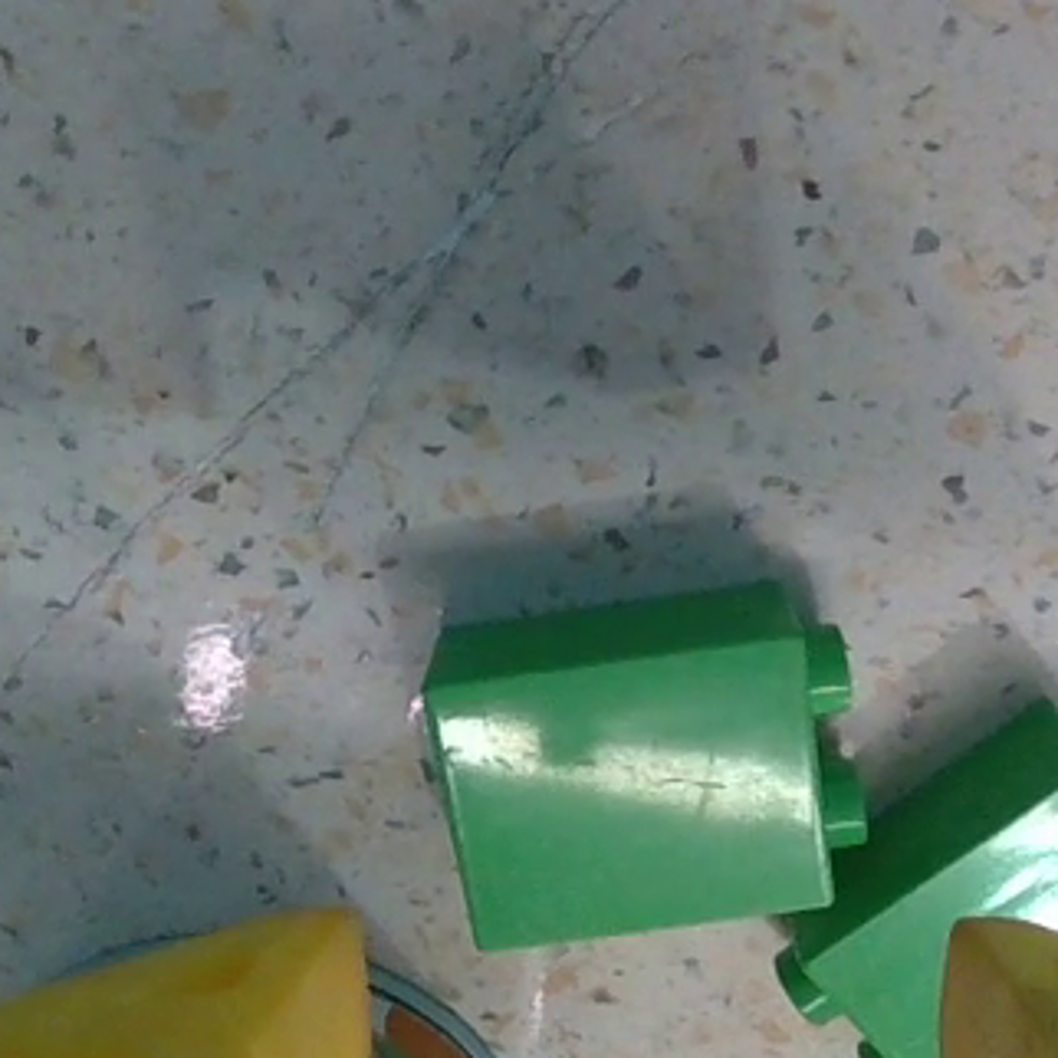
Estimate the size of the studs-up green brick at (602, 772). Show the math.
Real size ≈ 3.9 cm
Opposite edges: (445, 794), (826, 741)
Size in pixels = √((826 − 445)² + (794 − 741)²) = 385 px
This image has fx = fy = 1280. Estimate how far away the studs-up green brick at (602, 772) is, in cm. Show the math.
Depth = focal length × real size / size in pixels = 1280 × 3.9 / 385 = 13.0 cm
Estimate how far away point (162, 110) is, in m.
0.125
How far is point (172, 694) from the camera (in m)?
0.142
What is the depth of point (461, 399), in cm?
13.4
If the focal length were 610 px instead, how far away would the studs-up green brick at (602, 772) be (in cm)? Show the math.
Depth = focal length × real size / size in pixels = 610 × 3.9 / 385 = 6.2 cm
